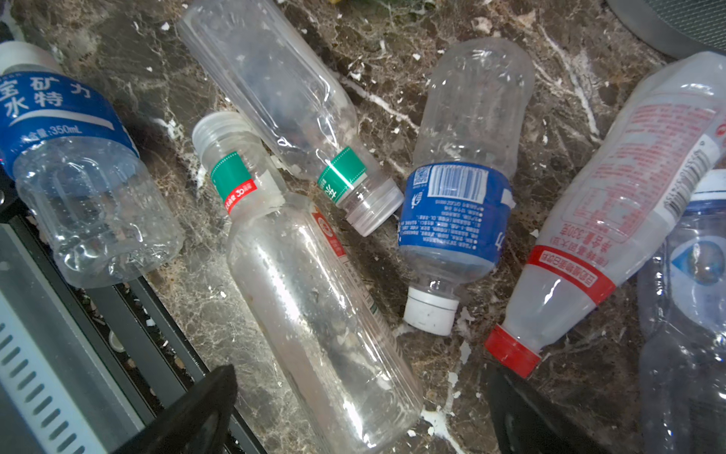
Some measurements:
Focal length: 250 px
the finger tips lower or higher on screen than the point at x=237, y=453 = higher
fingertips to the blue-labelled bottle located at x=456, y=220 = 0.088 meters
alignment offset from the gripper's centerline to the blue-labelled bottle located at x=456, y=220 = right 0.053 meters; up 0.034 meters
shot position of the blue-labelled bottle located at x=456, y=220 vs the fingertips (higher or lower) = higher
